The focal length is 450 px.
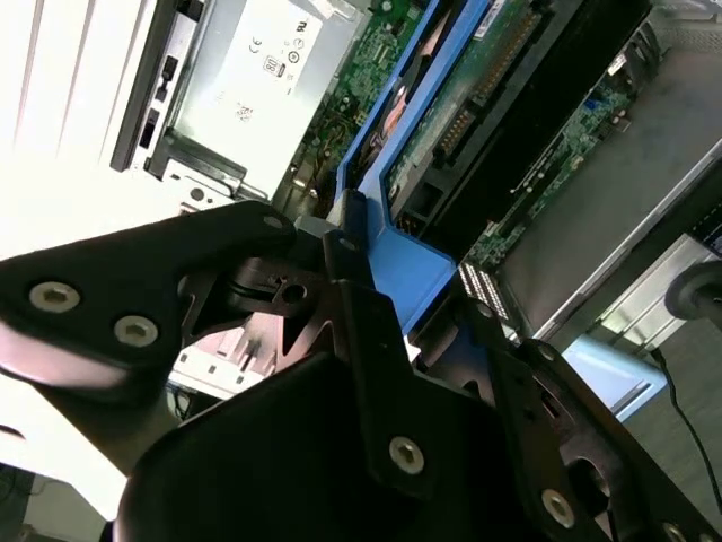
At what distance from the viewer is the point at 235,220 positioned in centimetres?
10.3

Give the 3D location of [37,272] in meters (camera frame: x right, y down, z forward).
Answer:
(-0.050, 0.001, 0.068)

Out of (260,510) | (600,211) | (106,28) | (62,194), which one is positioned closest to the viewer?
(260,510)

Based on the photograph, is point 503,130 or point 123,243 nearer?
point 123,243

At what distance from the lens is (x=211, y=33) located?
0.26 metres

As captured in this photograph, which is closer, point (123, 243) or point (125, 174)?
point (123, 243)

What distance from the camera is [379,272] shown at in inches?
5.14

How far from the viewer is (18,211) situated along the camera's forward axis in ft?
1.60

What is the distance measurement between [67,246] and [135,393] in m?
0.03

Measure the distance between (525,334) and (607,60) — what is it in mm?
290

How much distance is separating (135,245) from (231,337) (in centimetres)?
49.2

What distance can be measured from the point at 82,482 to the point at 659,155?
403 millimetres

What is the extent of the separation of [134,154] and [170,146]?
0.02m

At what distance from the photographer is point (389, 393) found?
0.245ft

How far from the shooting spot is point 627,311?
55.0 centimetres

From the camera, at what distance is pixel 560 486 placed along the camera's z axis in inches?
2.91

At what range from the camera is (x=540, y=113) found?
12.1cm

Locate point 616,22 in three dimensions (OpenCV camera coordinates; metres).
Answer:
(0.064, -0.062, 0.110)

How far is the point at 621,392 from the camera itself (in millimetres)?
585

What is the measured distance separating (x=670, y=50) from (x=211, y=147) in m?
0.41

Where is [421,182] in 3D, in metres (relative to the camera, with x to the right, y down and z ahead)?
(0.018, -0.026, 0.135)

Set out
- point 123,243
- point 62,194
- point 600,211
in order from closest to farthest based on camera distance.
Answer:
point 123,243 → point 600,211 → point 62,194

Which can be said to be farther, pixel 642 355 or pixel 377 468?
pixel 642 355
